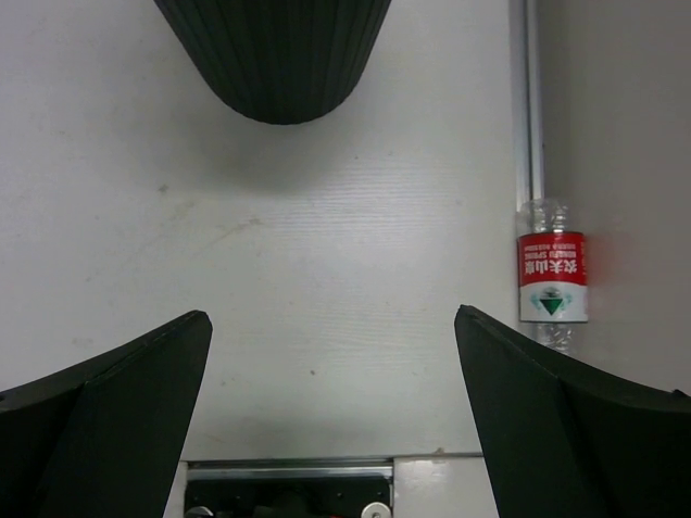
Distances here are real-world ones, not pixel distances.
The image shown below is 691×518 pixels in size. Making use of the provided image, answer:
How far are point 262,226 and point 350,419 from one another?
0.215 metres

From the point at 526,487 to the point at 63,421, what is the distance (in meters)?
0.092

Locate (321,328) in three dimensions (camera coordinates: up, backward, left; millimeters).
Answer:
(-70, -435, 25)

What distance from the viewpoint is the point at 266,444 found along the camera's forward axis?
0.419m

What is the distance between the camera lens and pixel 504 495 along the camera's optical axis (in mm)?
104

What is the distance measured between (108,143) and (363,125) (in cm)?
26.3

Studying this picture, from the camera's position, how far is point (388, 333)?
0.440 m

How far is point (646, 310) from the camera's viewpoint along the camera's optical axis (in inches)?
14.08

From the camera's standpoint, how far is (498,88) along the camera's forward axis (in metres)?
0.477

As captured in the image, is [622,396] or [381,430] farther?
[381,430]

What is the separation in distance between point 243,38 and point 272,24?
0.028m

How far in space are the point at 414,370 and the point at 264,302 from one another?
0.168m

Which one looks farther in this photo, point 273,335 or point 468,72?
point 468,72

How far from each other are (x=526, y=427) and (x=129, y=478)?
0.088 metres

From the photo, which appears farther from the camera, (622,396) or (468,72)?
(468,72)

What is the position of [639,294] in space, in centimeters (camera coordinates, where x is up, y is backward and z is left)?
(-3.1, -36.6, -25.4)

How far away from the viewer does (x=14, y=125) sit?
42.8 centimetres

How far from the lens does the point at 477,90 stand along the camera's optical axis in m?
0.475

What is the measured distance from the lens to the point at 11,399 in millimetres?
76

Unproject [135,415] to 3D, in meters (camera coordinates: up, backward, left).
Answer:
(-0.036, -0.097, 0.048)

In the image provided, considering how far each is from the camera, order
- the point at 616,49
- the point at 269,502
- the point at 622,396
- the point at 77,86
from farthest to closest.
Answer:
1. the point at 77,86
2. the point at 616,49
3. the point at 269,502
4. the point at 622,396

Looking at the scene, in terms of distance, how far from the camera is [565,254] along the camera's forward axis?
16.46 inches

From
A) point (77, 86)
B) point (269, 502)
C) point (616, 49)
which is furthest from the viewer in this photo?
point (77, 86)
